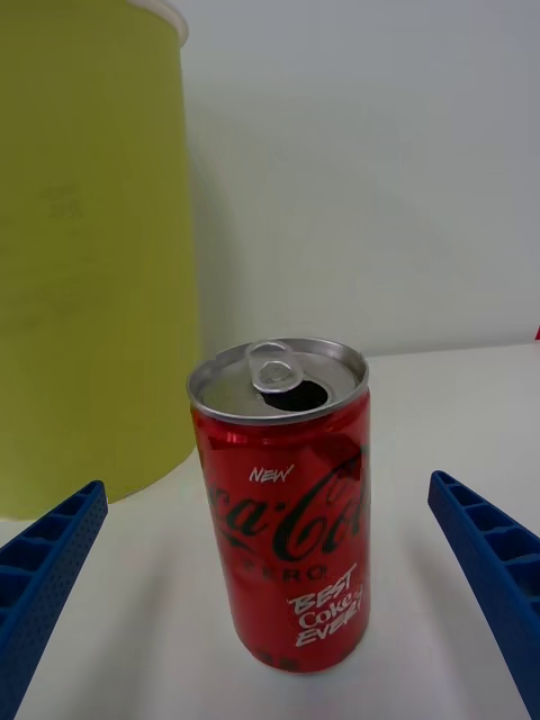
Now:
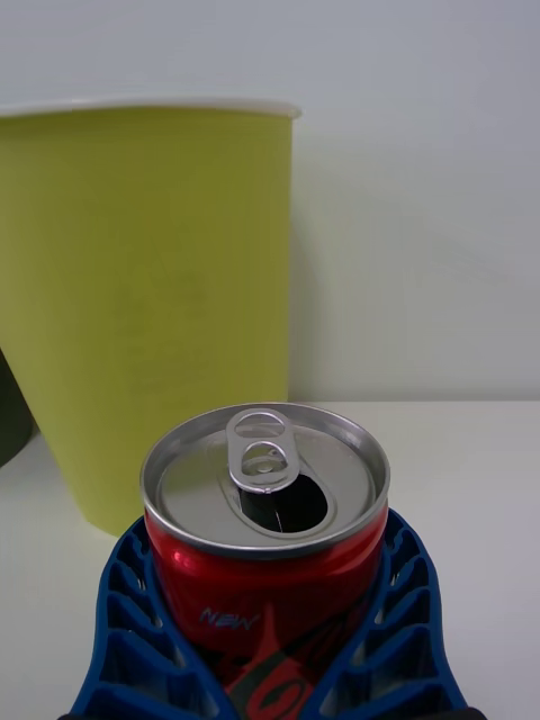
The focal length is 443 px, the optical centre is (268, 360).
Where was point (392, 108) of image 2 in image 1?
[286, 36]
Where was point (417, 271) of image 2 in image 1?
[328, 215]
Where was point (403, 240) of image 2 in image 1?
[310, 181]
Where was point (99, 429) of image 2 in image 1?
out of view
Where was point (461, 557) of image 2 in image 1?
[384, 491]
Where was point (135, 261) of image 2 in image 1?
out of view
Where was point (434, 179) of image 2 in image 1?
[336, 114]
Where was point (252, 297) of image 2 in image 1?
[131, 212]
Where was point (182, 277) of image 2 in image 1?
[35, 176]
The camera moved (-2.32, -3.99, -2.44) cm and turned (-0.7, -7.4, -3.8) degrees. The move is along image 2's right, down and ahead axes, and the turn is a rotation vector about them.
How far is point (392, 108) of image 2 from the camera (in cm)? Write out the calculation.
Match in image 1: (286, 36)
Lens distortion: too large to triangulate
Depth ≈ 30.7 cm
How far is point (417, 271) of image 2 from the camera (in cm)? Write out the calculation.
Match in image 1: (328, 215)
Lens distortion: small
With the camera's turn undone = (328, 215) rotated by (0.7, 7.4, 3.8) degrees = (398, 211)
Shift in y = 211 - 271 = -60 px
Pixels from centre = 211 - 360 = -149 px
Depth = (focal length × move down - pixels from centre × move ahead) / shift = (443 × (-3.99) - (-149) × (-2.44)) / (-60) = (-1767.57 - 363.56) / (-60) = -2131.13 / (-60) = 35.5 cm
